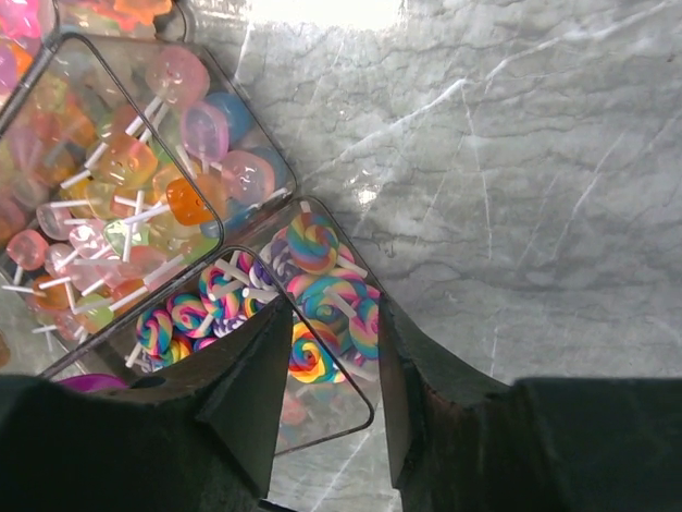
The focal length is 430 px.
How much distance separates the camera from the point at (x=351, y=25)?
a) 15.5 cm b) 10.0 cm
a
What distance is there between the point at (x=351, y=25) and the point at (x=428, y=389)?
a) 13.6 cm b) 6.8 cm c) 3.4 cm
a
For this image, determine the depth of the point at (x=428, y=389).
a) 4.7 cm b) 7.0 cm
b
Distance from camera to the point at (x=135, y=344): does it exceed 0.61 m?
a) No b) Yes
a
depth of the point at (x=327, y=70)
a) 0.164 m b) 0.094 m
a
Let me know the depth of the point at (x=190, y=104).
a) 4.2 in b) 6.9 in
b
